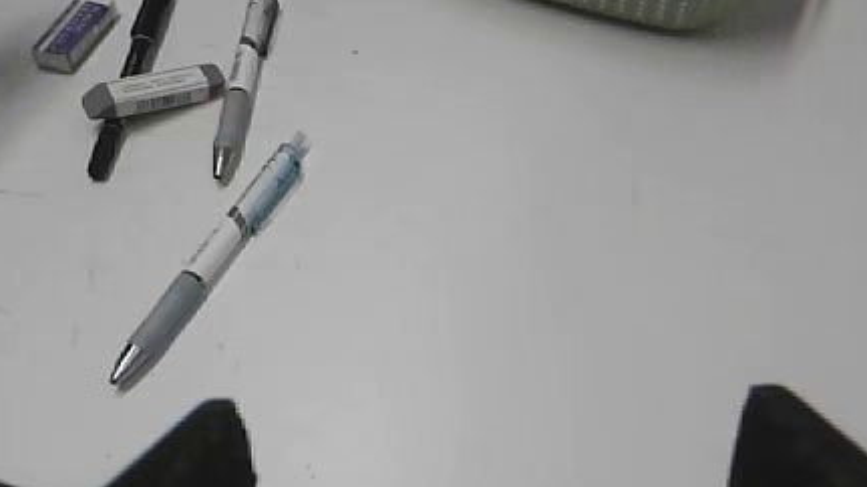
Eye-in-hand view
If a curtain were drawn across the photo starting from the left edge, would the grey eraser be hidden before the centre is?
1. yes
2. no
Answer:
1
In photo terms, if a rope tied to the grey eraser is pulled rightwards, does the grey eraser move away from the centre or toward the centre?
1. away from the centre
2. toward the centre
Answer:
2
